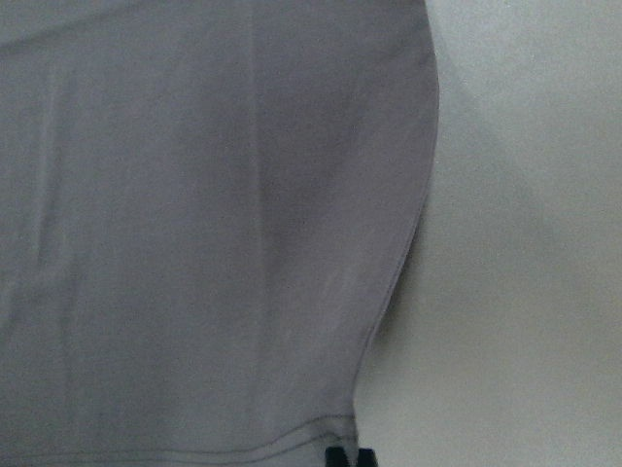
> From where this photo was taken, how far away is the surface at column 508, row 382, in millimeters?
~247 mm
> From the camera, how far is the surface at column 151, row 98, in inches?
~12.5 in
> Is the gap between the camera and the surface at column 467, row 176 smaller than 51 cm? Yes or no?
yes
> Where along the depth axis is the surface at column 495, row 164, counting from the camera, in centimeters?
~25.8 cm
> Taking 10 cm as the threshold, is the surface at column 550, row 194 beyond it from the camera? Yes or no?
yes
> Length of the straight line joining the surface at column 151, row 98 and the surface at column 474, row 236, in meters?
~0.237 m
